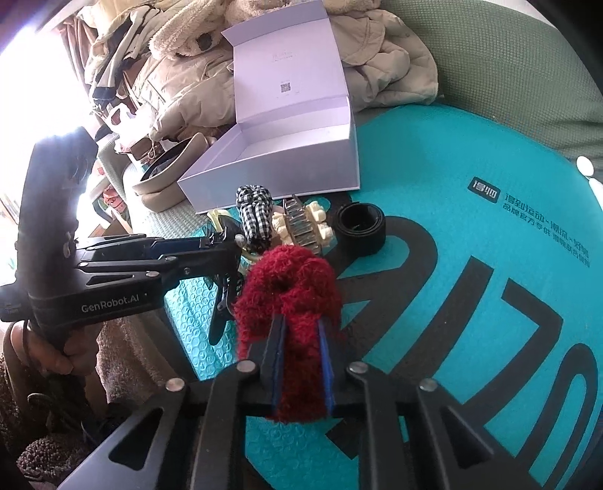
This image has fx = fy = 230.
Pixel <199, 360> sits 16.4 cm from the camera.
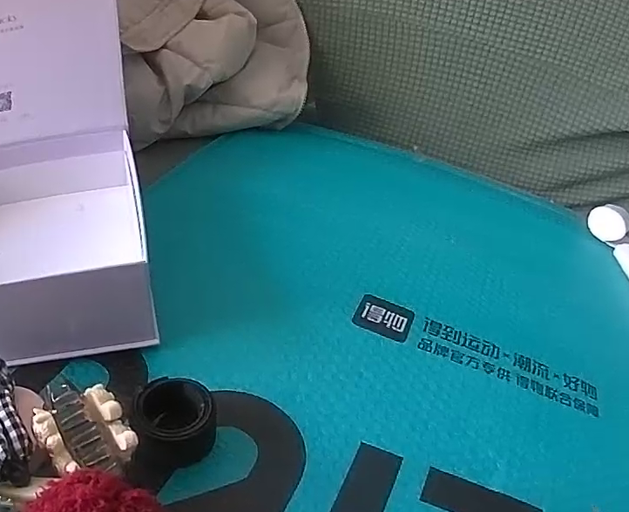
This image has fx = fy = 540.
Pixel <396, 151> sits 63.1 cm from the camera.
